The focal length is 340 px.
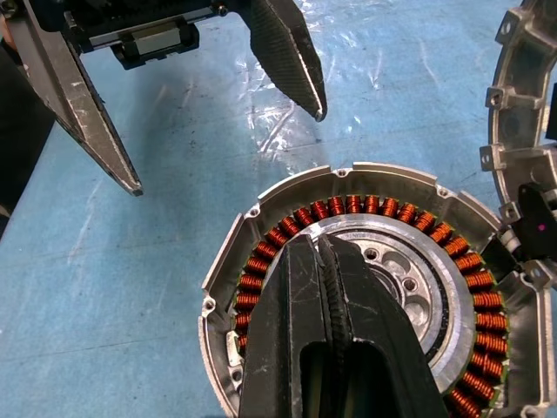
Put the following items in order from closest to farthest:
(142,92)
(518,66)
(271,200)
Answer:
(518,66), (271,200), (142,92)

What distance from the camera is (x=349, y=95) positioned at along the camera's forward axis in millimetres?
185

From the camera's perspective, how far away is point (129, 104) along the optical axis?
8.05 inches

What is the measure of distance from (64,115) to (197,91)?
4.66 inches

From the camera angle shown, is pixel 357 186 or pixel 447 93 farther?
pixel 447 93

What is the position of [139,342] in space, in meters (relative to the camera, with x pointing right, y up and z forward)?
(-0.050, -0.049, 0.127)

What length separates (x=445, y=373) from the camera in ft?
0.318

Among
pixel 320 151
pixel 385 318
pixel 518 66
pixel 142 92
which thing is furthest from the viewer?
pixel 142 92

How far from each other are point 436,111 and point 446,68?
0.036 meters

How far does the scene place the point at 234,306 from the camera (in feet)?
0.368

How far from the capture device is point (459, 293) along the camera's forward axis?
0.105 m

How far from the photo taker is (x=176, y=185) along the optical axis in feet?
0.541

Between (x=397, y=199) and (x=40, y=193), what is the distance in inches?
6.80

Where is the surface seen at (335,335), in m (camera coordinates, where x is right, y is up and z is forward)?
(0.011, -0.023, 0.062)

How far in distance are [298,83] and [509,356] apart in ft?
0.352

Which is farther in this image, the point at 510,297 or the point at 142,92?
the point at 142,92

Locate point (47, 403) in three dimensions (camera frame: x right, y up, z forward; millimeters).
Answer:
(-80, -68, 119)

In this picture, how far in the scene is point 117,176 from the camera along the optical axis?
0.095 metres

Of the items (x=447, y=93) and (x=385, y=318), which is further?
(x=447, y=93)

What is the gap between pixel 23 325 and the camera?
136 millimetres

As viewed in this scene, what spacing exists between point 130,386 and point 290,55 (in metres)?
0.128

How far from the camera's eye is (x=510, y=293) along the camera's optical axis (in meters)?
0.103
